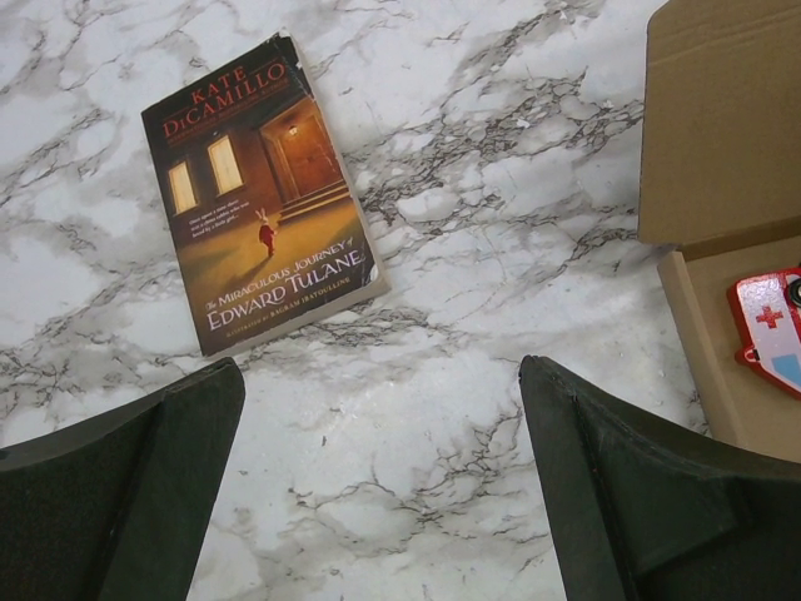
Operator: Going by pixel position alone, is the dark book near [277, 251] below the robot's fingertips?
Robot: No.
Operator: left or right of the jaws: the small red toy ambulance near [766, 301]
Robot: For the small red toy ambulance near [766, 301], it's right.
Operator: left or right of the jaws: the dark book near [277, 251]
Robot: For the dark book near [277, 251], it's left.
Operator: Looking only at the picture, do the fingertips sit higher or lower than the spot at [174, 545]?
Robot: The fingertips are higher in the picture.
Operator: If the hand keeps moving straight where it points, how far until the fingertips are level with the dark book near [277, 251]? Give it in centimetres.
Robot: About 14.8 centimetres.
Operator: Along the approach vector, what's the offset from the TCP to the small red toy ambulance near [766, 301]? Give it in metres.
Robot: Close to 0.085 metres.
